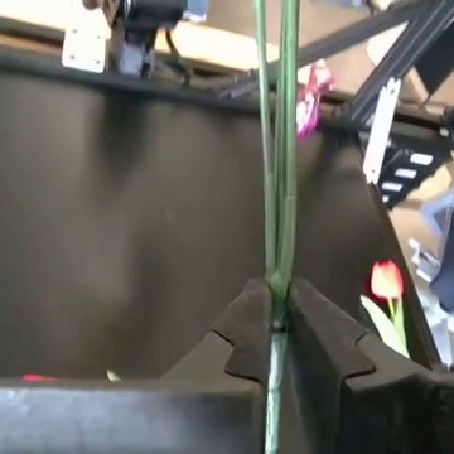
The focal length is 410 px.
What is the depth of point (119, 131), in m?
0.506
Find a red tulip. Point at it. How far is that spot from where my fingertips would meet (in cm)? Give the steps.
Where the fingertips would meet: at (278, 302), depth ~ 11.0 cm
Red tulip: at (385, 279), depth ~ 51.9 cm
Forward = object depth - fingertip depth = 51.9 - 11.0 = 40.9 cm
Right of the fingertips ~ 17.3 cm
Down from the fingertips ~ 4.3 cm
Distance = sqrt(forward**2 + right**2 + down**2) = sqrt(40.9**2 + 17.3**2 + 4.3**2) = 44.6 cm
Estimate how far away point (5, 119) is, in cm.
45.8
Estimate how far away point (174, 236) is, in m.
0.457
